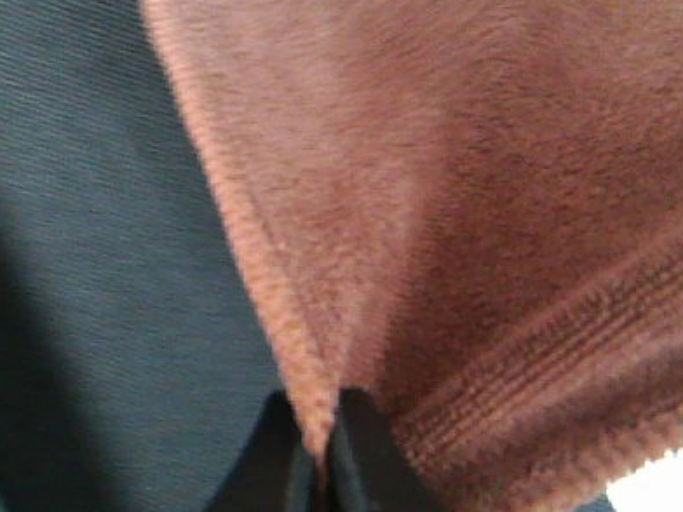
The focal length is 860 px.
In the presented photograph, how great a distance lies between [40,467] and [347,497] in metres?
0.215

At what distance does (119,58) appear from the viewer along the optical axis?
0.260 m

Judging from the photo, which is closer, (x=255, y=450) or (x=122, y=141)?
(x=255, y=450)

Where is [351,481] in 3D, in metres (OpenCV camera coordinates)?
(0.001, 0.024, 0.092)

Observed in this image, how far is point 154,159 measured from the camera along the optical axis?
0.864 feet

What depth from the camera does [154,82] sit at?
10.24 inches

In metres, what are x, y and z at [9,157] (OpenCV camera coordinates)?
(-0.104, -0.031, 0.266)

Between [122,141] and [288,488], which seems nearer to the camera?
[288,488]

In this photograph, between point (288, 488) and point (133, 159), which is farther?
point (133, 159)

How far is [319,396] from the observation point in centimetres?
11.4

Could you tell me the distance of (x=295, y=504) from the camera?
0.290 feet

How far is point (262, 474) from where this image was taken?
3.66 inches

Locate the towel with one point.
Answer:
(490, 161)

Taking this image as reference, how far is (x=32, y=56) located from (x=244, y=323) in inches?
4.15

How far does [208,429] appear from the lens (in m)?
0.273

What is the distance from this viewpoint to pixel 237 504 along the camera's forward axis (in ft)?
0.286

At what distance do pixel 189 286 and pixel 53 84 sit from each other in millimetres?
75

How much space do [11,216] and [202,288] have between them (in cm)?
6.5
